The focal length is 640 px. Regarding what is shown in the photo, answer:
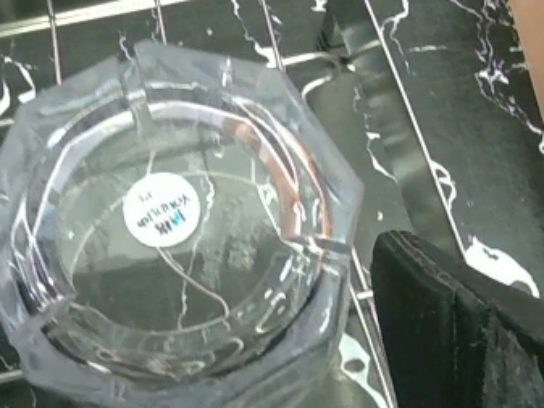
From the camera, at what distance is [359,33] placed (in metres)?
0.266

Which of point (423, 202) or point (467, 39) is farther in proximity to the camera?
point (467, 39)

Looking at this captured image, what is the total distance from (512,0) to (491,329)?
228mm

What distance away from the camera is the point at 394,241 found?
0.131 meters

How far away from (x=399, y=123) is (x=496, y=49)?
5.7 centimetres

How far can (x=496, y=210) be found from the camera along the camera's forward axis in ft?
0.830

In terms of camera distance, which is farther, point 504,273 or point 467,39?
point 467,39

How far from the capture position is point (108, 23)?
0.269m

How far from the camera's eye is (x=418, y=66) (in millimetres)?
270

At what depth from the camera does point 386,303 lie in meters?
0.135

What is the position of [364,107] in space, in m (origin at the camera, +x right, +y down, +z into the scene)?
(0.038, -0.040, 0.263)

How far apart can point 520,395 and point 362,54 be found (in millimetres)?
207

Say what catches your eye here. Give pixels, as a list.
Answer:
- upside-down clear glass [167, 237]

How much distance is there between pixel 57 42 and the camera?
0.871ft

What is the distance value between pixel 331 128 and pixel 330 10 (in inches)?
2.19

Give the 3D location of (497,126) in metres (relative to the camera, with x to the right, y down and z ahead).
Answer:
(0.092, -0.032, 0.264)

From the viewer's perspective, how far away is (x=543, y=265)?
0.247 meters
